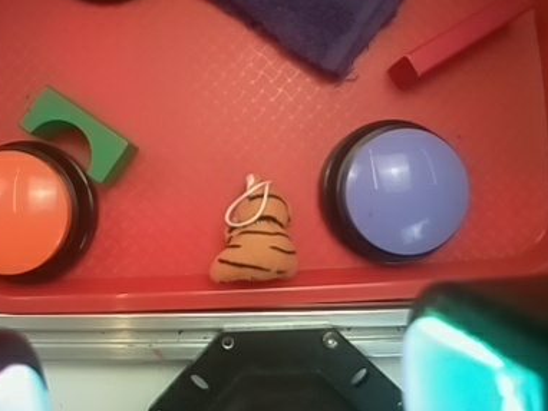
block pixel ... (461,42)
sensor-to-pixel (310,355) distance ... 285mm
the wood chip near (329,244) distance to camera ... Can't see any wood chip
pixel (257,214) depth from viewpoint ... 271mm
